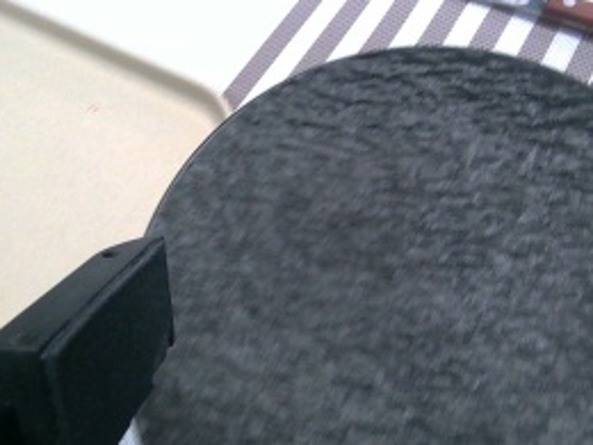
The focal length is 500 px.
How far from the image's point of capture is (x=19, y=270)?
0.217 metres

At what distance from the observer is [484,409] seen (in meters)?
0.159

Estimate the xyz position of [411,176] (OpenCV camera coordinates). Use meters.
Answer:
(0.046, -0.018, 0.193)

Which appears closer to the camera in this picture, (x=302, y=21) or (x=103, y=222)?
(x=103, y=222)

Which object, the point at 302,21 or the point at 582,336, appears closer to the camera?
the point at 582,336

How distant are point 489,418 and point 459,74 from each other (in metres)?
0.133

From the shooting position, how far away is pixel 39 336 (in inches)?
2.50

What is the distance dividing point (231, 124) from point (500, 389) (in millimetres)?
141

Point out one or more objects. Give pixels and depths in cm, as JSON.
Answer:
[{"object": "plate", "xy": [429, 272], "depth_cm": 18.0}]

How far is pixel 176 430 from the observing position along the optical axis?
0.162 metres

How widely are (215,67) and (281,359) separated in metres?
0.150

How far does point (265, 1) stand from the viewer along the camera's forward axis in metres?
0.264

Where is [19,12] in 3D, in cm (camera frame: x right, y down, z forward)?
(-14.7, -11.2, 27.9)

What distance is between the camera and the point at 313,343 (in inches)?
6.87

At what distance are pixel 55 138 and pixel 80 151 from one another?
1.6cm

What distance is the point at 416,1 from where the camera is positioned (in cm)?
24.9

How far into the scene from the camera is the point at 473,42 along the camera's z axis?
0.233 meters

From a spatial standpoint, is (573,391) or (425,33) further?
(425,33)
